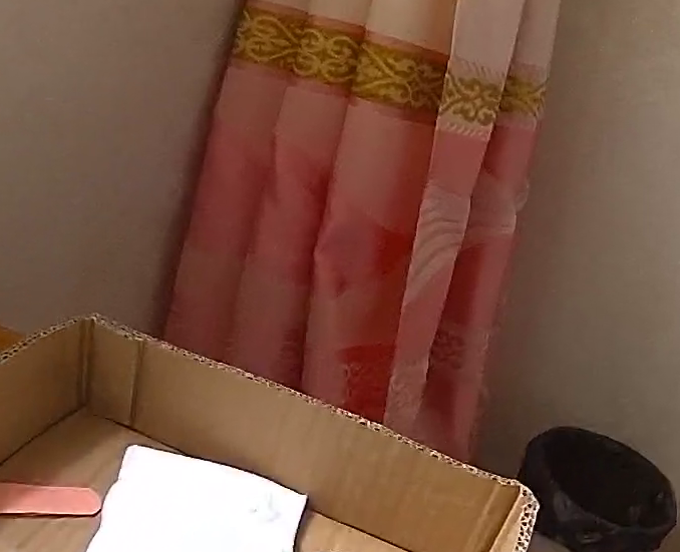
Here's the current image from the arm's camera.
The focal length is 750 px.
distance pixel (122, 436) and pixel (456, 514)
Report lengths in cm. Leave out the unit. 18.2
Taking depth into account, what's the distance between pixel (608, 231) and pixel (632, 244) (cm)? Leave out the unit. 4.1
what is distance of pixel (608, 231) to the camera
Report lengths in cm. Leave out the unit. 107.0
